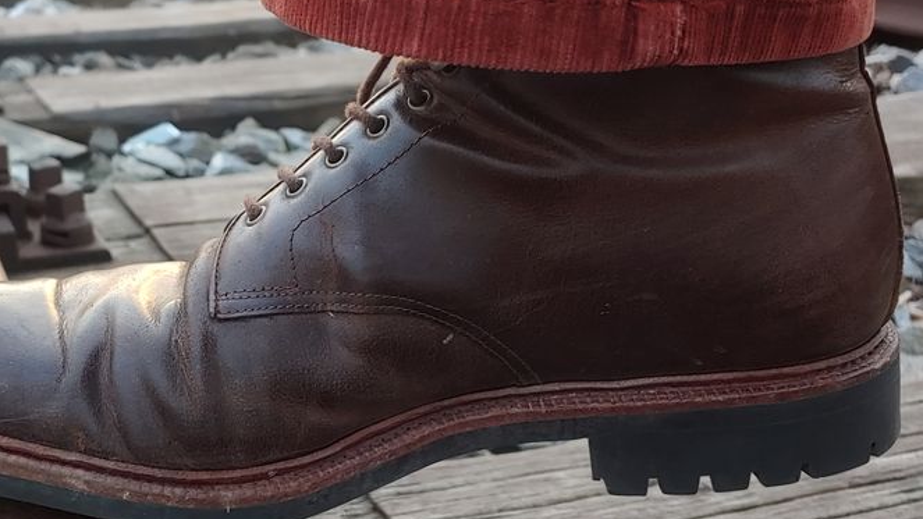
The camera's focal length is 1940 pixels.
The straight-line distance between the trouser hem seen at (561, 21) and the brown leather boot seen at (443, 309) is 9.8 cm.
